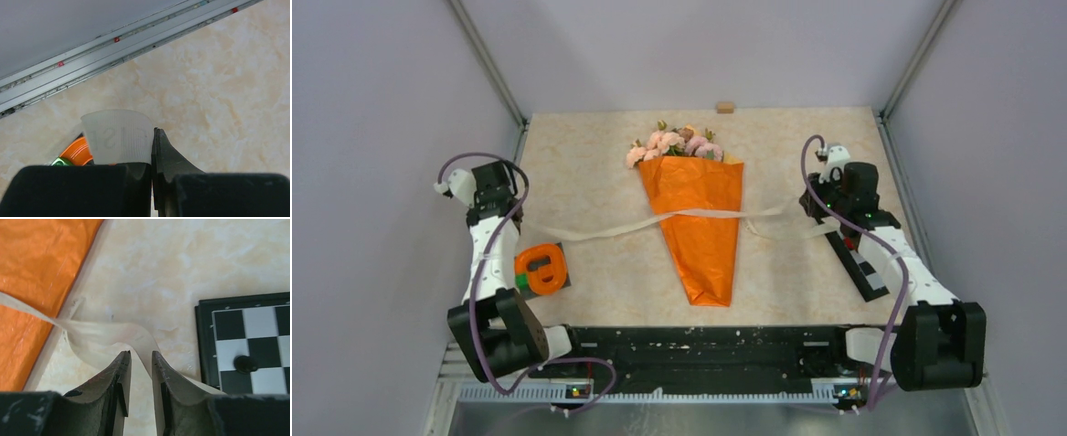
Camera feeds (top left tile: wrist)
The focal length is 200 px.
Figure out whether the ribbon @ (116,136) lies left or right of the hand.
To line up with the ribbon @ (116,136), the gripper must shift left.
